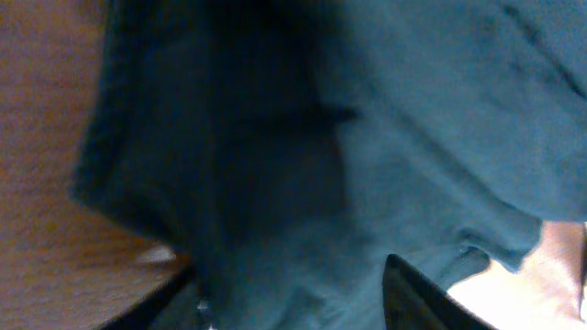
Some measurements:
the spot at pixel (151, 108) distance from lens: 3.0 inches
the spot at pixel (164, 161) depth estimate: 3.2 inches
range the spot at pixel (164, 161) to the spot at pixel (263, 169): 1.2 inches
the spot at pixel (263, 169) observed depth: 3.8 inches
deeper of the spot at pixel (368, 66) and the spot at pixel (177, 314): the spot at pixel (368, 66)
